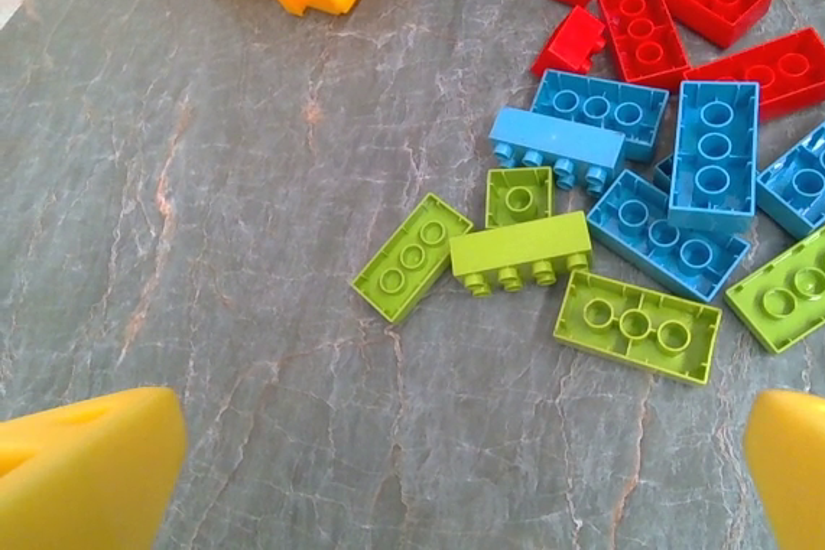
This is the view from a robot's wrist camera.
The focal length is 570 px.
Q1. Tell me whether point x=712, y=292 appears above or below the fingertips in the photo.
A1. Point x=712, y=292 appears above the fingertips in the photo.

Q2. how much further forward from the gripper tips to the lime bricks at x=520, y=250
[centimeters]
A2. Still 15.4 cm.

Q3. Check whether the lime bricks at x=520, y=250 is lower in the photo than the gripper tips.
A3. No.

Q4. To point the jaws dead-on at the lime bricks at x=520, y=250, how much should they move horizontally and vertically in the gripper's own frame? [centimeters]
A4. It's 2.6 cm to the right and 5.9 cm down.

